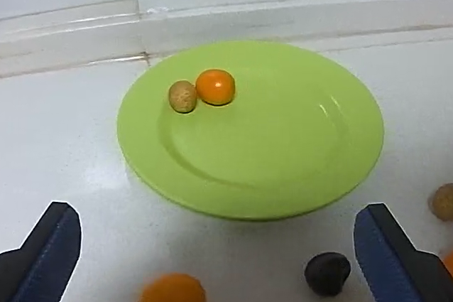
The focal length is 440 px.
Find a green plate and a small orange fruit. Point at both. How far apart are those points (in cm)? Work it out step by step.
Green plate: at (299, 136), depth ≈ 35.3 cm
Small orange fruit: at (172, 300), depth ≈ 21.9 cm
Difference across the image ≈ 12.0 cm
Depth difference = 35.3 − 21.9 = 13.4 cm
Straight-line distance = √(difference across the image² + depth difference²) = √(12.0² + 13.4²) = 18.0 cm
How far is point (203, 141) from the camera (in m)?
0.352
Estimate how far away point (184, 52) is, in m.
0.428
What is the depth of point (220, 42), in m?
0.443
